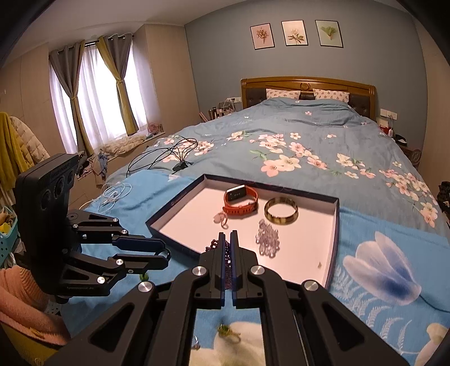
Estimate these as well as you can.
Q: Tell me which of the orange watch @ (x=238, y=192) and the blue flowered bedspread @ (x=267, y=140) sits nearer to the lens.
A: the orange watch
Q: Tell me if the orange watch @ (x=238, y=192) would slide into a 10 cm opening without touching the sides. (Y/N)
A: Y
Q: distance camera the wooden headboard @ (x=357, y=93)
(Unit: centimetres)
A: 127.4 cm
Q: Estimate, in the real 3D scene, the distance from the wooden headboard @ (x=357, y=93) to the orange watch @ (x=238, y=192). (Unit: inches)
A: 82.0 in
